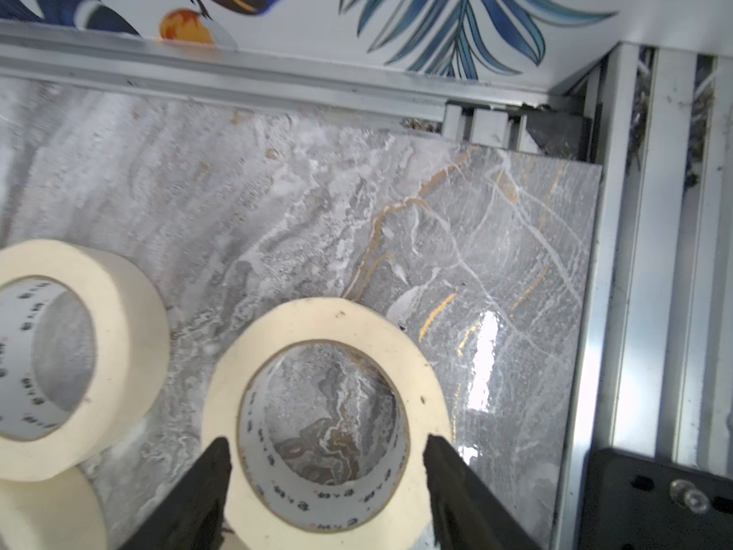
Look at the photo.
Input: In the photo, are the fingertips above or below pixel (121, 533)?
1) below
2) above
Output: 2)
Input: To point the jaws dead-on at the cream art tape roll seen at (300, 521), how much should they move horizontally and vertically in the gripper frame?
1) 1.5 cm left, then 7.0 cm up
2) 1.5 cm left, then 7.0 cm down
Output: 2)
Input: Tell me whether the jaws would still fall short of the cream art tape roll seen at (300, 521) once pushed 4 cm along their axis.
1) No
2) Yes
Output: 1)
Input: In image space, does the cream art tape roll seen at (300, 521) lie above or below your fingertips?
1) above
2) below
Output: 2)
